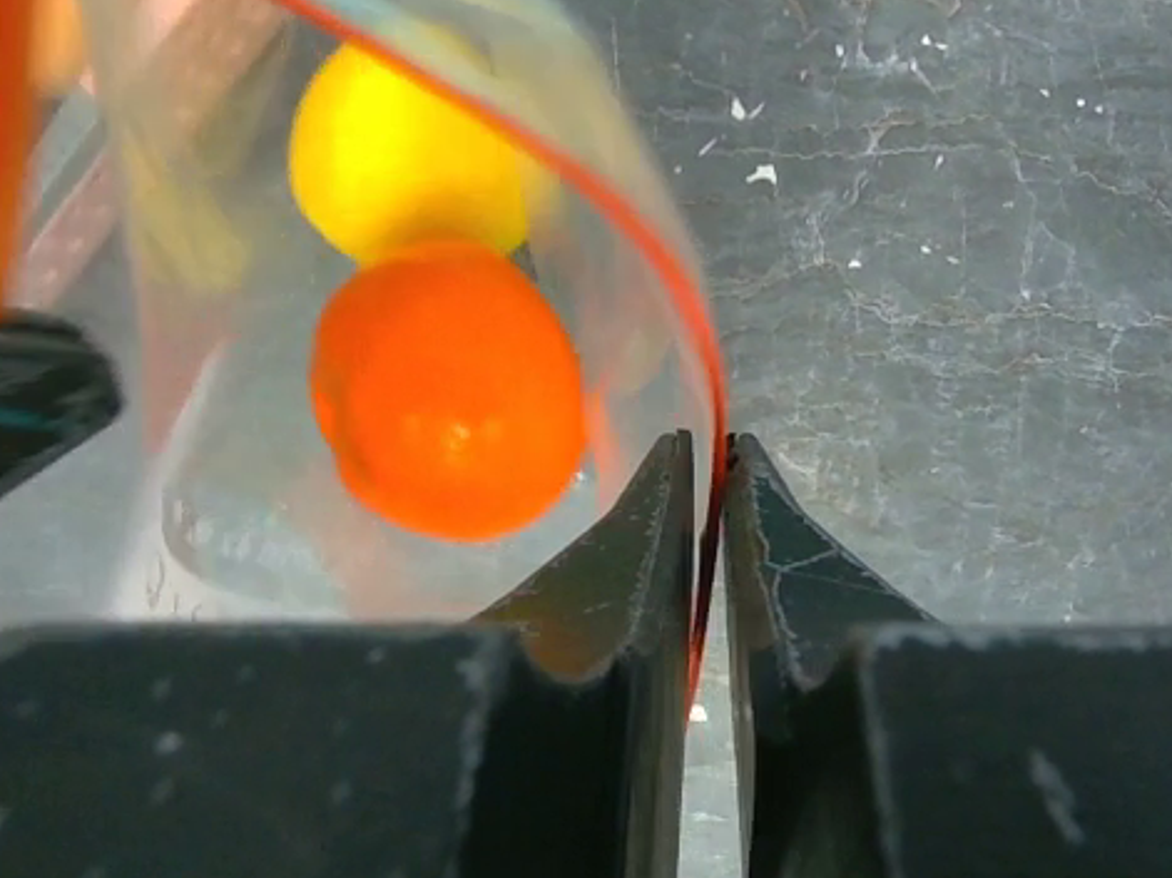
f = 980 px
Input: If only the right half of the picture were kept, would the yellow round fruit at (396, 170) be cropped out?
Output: yes
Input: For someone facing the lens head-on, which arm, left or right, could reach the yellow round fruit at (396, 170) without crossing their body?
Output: right
